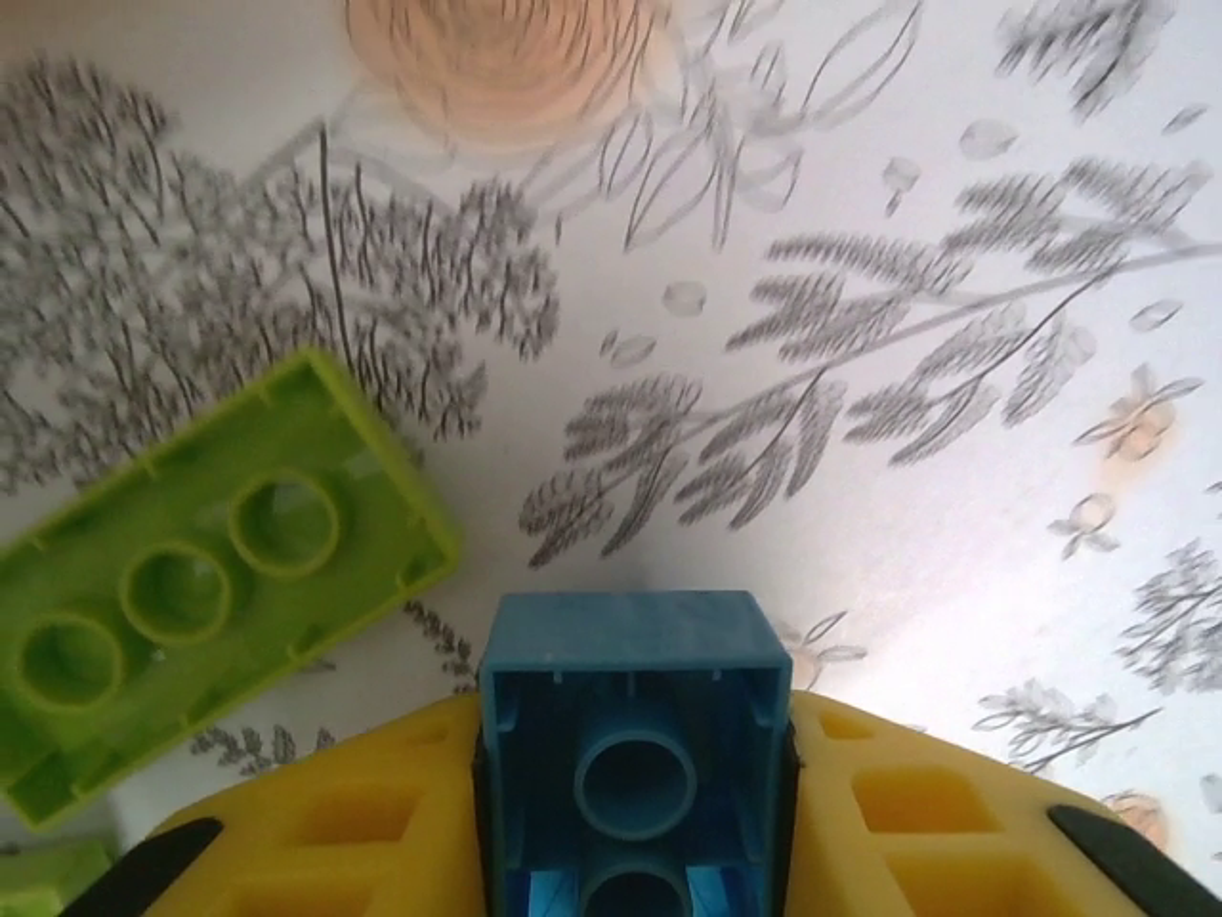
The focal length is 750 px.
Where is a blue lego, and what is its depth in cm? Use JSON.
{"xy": [631, 765], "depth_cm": 8.0}
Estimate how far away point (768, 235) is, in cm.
10.2
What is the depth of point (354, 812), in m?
0.071
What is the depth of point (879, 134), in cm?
10.2
